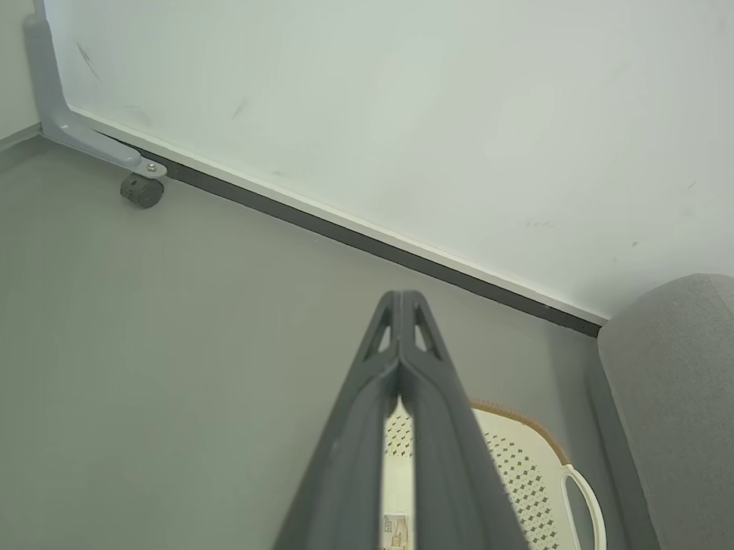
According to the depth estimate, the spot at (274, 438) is 0.505 m from the camera.
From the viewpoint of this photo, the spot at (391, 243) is 0.771 m away.
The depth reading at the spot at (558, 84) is 0.554 m.
